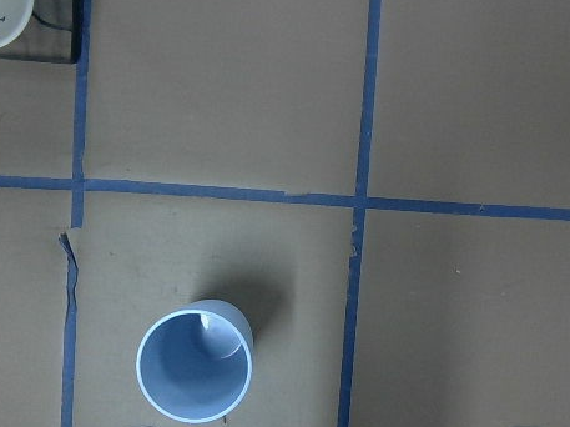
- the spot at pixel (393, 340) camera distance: 49.0 centimetres.
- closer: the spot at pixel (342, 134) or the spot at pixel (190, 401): The spot at pixel (190, 401).
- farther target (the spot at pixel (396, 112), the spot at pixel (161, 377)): The spot at pixel (396, 112).
